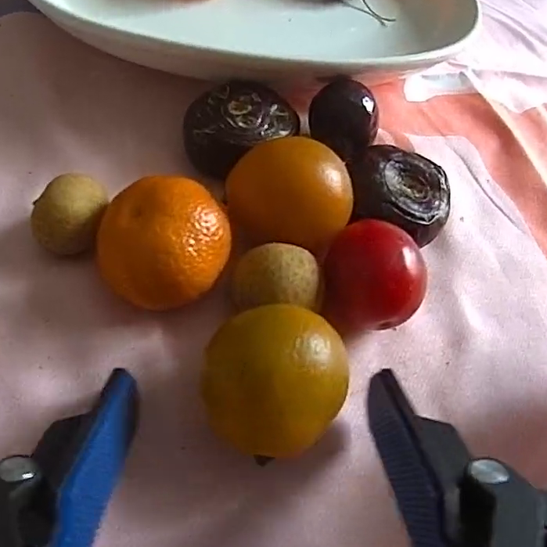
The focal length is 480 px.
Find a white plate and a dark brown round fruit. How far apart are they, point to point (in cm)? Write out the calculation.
White plate: pixel (131, 8), depth ≈ 21.4 cm
Dark brown round fruit: pixel (231, 118), depth ≈ 15.8 cm
Difference across the image ≈ 9.3 cm
Depth difference = 21.4 - 15.8 = 5.6 cm
Distance = sqrt(difference across the image^2 + depth difference^2) = sqrt(9.3^2 + 5.6^2) = 10.9 cm
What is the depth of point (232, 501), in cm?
11.1
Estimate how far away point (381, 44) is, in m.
0.221
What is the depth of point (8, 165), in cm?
16.1
